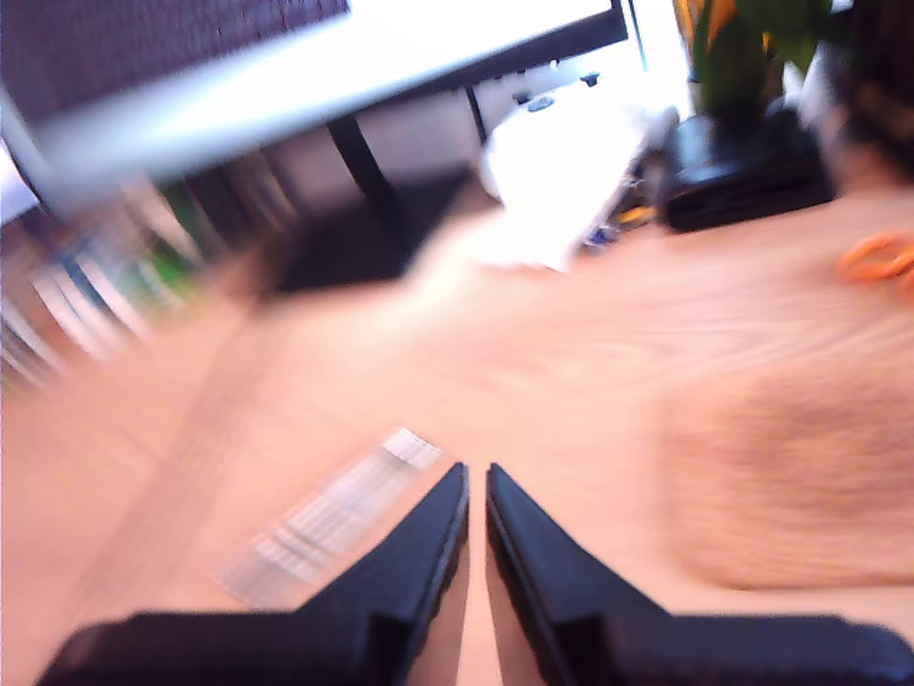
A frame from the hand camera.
In real life, the laser pointer is about 117 millimeters long.
